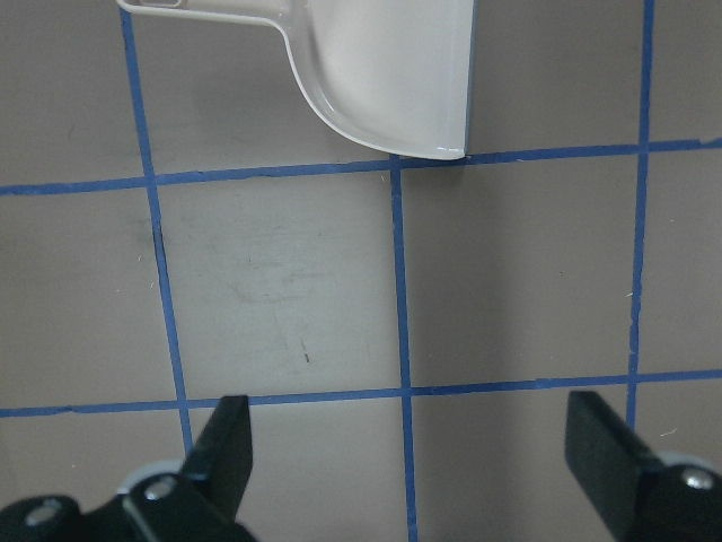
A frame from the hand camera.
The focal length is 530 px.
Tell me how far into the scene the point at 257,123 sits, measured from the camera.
Looks like 50.2 cm.
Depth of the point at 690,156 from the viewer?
I'd estimate 50.9 cm.
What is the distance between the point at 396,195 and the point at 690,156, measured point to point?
Just about 28.7 cm.
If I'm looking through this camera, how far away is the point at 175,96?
49.7 cm from the camera.
